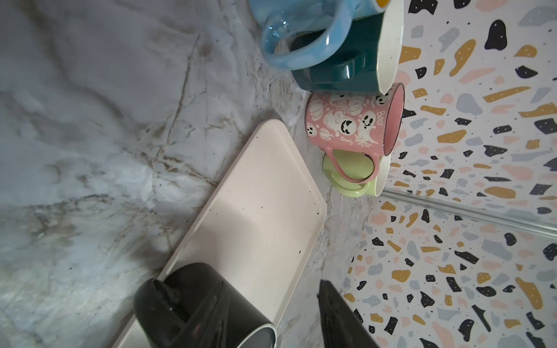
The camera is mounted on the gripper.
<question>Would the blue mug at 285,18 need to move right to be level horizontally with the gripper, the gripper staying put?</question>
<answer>no</answer>
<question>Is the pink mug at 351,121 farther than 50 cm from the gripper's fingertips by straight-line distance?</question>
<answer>no</answer>
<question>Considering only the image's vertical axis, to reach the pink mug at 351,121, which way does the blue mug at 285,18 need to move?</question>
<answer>down</answer>
